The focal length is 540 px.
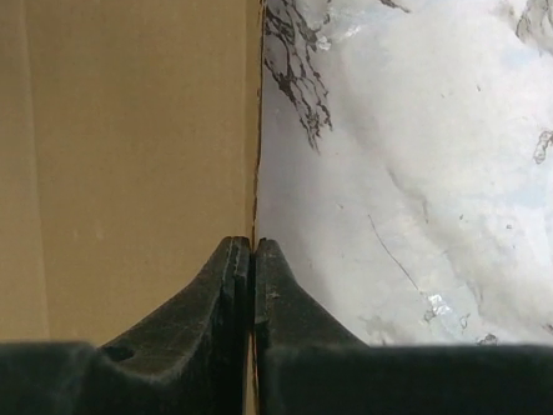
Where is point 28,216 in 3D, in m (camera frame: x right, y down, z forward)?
(-0.101, 0.004, 0.220)

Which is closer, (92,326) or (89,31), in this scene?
(89,31)

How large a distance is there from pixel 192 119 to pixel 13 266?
0.329 ft

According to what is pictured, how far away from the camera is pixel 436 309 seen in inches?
8.50

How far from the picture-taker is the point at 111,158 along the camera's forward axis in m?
0.209

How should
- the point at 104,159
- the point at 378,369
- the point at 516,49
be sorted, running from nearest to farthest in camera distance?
the point at 378,369 → the point at 516,49 → the point at 104,159

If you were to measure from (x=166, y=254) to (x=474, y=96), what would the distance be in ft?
0.430

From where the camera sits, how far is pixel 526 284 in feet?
0.688

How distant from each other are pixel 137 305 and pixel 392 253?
0.105 m

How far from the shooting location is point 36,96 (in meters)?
0.206

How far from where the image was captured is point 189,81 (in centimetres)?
20.0

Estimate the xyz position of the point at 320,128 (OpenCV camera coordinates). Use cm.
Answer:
(1.6, -3.0, 20.1)

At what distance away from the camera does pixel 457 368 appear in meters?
0.033

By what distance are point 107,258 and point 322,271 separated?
87 mm

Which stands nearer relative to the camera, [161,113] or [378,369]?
[378,369]

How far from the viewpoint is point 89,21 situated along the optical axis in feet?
0.647

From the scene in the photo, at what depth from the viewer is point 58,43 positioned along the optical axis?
20.0cm

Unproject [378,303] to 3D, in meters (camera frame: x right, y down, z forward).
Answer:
(0.041, 0.038, 0.217)

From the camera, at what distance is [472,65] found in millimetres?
191

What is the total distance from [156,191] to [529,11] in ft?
0.494

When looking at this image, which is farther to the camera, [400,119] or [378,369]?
[400,119]

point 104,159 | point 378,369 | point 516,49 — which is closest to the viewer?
point 378,369

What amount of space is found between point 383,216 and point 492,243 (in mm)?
42
